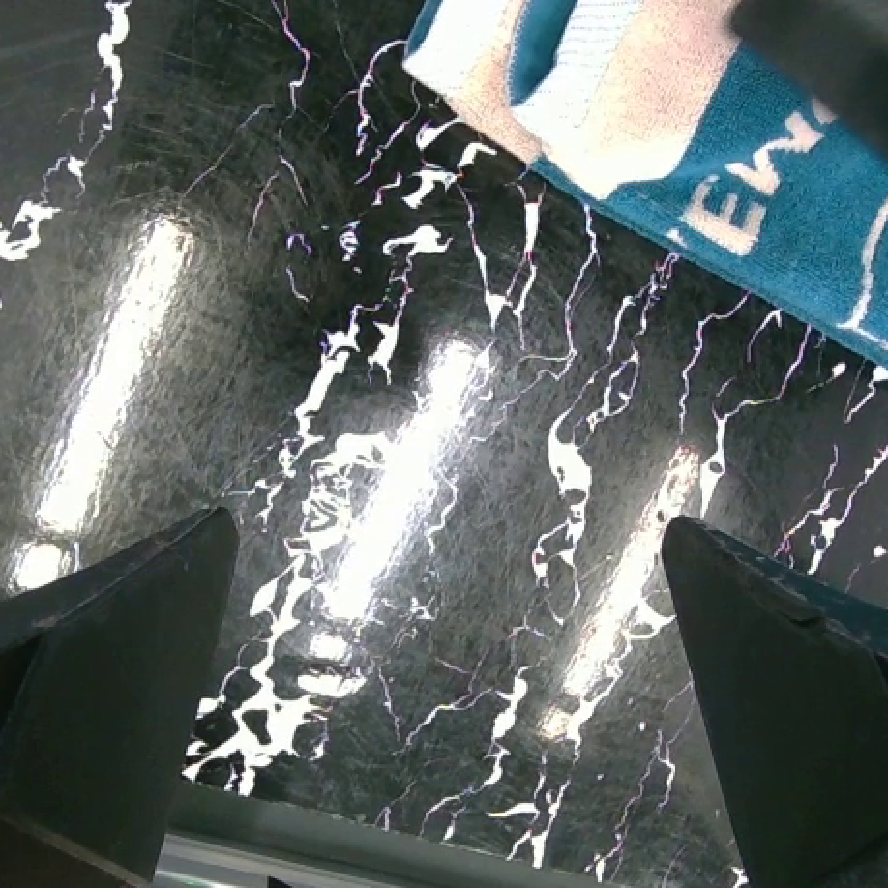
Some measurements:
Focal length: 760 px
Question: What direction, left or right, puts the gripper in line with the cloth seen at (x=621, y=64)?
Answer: Right, judging by the image.

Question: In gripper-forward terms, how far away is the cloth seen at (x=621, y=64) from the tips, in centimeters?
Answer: About 15.6 centimeters.

